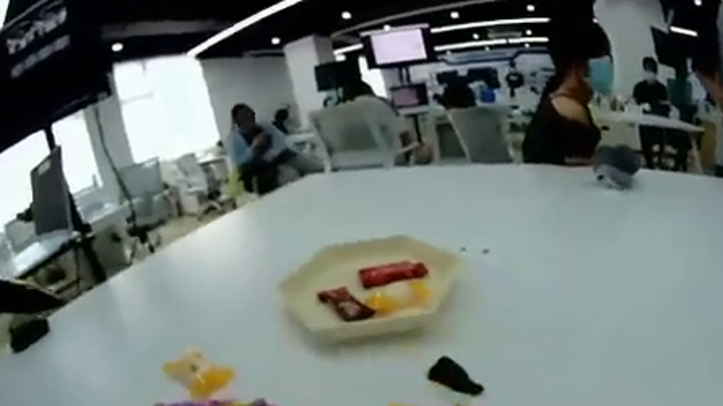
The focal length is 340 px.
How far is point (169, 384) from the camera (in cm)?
32.1
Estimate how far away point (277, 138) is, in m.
2.802
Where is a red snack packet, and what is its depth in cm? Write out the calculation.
Pixel: (400, 270)
Endpoints: (361, 279), (427, 266)
Span in the image = √((427 − 361)² + (279 − 266)²) = 67 px
Real span ≈ 8.4 cm
Depth = focal length × real span ÷ span in the image = 340 × 8.4 ÷ 67 = 42.6 cm
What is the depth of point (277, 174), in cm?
272.7
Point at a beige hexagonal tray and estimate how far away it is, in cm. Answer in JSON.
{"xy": [335, 268], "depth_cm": 47.6}
